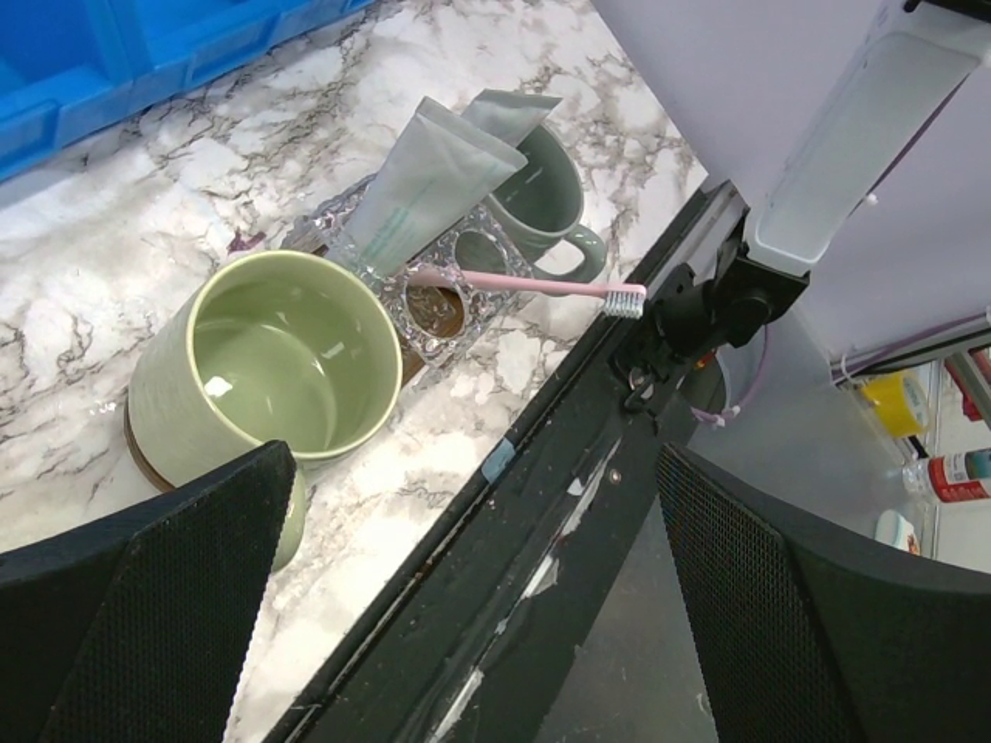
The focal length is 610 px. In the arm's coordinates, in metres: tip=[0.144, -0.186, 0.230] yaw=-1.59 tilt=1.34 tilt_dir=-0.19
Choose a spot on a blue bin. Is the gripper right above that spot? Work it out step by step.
Blue bin: at (64, 65)
Where the gripper would land: (237, 555)
Error right in the picture ≈ -0.129 m
Error up in the picture ≈ 0.216 m
Picture right, in the arm's axes = (cos(yaw), sin(yaw)) = (cos(-1.59), sin(-1.59)) = (-0.019, -1.000)
Picture up, in the arm's axes = (-sin(yaw), cos(yaw)) = (1.000, -0.019)
Move = error right · picture right + error up · picture up = -0.129 · (-0.019, -1.000) + 0.216 · (1.000, -0.019) = (0.218, 0.125) m
Target = tip + move = (0.144, -0.186) + (0.218, 0.125) = (0.362, -0.061) m
Length of the move = √(0.218² + 0.125²) = 0.251 m
Lined up (within 0.02 m)? 0.251 ≥ 0.02, so no
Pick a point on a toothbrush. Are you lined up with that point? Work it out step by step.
Toothbrush: at (624, 297)
Where the gripper would land: (237, 555)
Error right in the picture ≈ 0.133 m
Error up in the picture ≈ 0.122 m
Picture right, in the arm's axes = (cos(yaw), sin(yaw)) = (cos(-1.59), sin(-1.59)) = (-0.019, -1.000)
Picture up, in the arm's axes = (-sin(yaw), cos(yaw)) = (1.000, -0.019)
Move = error right · picture right + error up · picture up = 0.133 · (-0.019, -1.000) + 0.122 · (1.000, -0.019) = (0.119, -0.135) m
Target = tip + move = (0.144, -0.186) + (0.119, -0.135) = (0.263, -0.321) m
Length of the move = √(0.119² + (-0.135)²) = 0.180 m
Lined up (within 0.02 m)? 0.180 ≥ 0.02, so no
